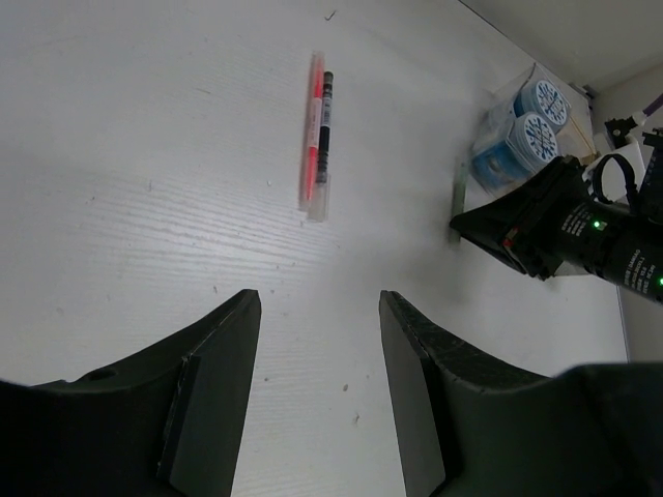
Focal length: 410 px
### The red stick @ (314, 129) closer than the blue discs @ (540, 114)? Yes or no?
yes

